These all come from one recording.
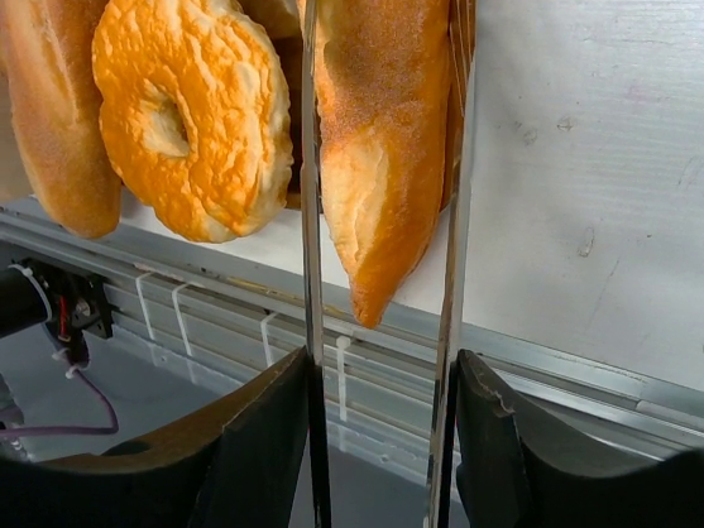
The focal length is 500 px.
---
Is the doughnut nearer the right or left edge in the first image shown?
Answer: left
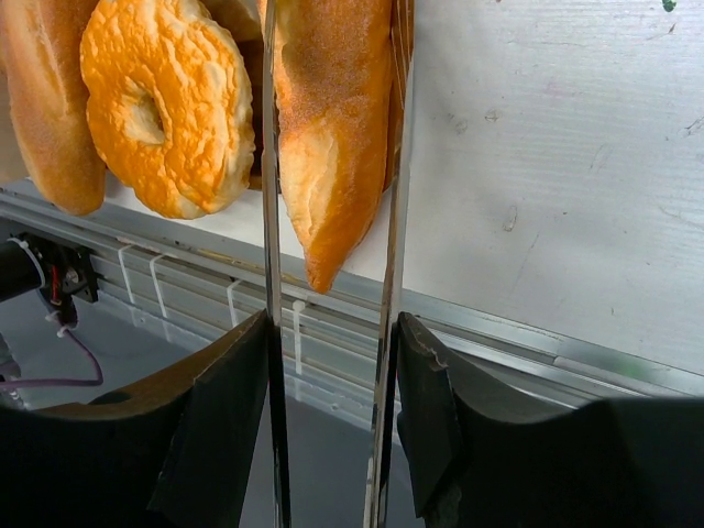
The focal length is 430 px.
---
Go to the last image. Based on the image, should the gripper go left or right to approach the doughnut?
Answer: left
